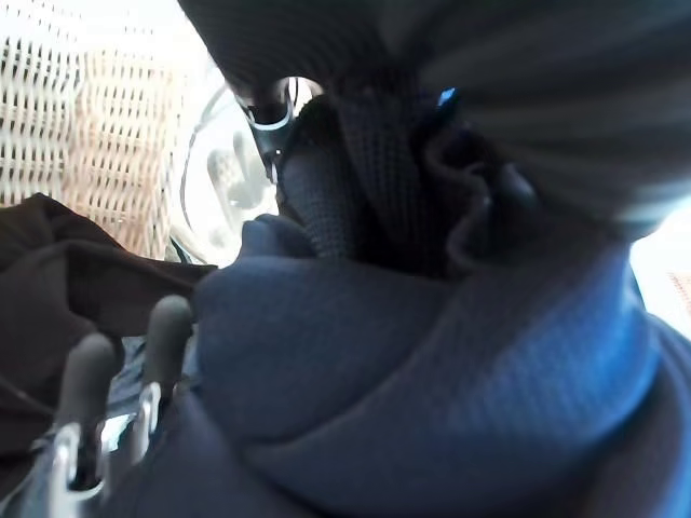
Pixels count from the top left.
Of the point at (149, 387) and the point at (451, 110), the one nearer the lens is the point at (451, 110).
The extra depth of the point at (38, 71) over the point at (543, 149) is 13.8 cm.
The point at (543, 149) lies at a distance from the point at (593, 378) of about 3.8 cm.
Relative to the camera, the point at (593, 378) sits at a depth of 5.2 cm.
The camera sees the point at (482, 439) at a depth of 5.2 cm.
